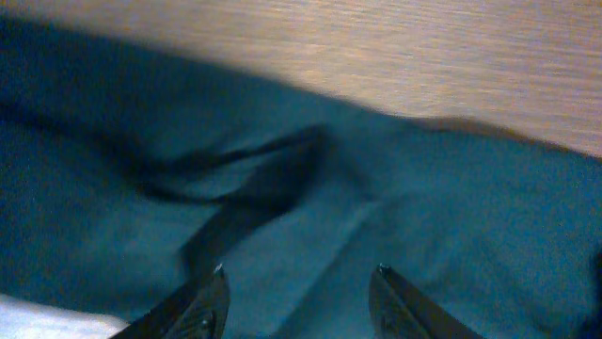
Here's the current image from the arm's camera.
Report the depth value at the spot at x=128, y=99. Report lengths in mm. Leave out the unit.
186
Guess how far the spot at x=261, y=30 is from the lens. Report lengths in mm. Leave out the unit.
188
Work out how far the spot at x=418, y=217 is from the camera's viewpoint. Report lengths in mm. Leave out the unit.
194
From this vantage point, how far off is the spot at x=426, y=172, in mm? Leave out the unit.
193
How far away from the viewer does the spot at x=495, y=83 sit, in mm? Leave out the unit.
193
